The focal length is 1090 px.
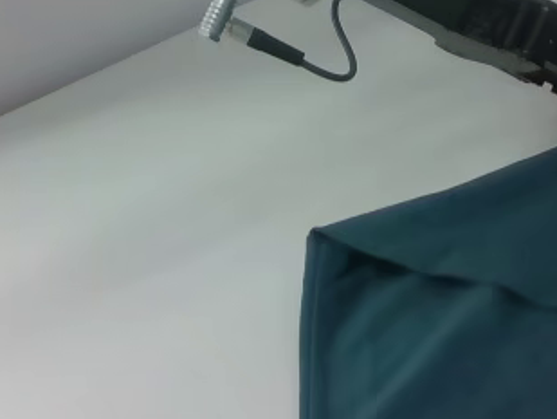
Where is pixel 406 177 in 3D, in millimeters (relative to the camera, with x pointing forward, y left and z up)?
(530, -62, 15)

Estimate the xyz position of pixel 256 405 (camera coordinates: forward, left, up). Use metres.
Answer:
(0.430, 0.008, -0.076)

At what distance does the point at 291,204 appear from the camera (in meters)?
0.545

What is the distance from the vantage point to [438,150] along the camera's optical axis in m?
0.541

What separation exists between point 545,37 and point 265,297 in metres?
0.166

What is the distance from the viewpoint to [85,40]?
785 mm

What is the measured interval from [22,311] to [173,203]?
9.7 centimetres

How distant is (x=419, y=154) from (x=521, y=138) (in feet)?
0.167

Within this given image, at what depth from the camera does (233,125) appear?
0.639 meters

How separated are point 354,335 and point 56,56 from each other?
1.409 ft

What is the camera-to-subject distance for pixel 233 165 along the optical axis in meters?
0.599

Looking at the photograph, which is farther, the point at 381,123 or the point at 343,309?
the point at 381,123

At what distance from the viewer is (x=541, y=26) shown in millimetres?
463

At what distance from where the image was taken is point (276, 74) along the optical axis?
678mm

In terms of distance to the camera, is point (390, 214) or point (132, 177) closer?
point (390, 214)

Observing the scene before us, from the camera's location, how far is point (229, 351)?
1.517ft

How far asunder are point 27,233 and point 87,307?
0.103m

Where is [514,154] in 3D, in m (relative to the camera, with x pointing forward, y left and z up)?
(0.515, -0.111, 0.026)

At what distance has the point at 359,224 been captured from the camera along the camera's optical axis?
472 millimetres

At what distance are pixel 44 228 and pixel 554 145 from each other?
280 millimetres
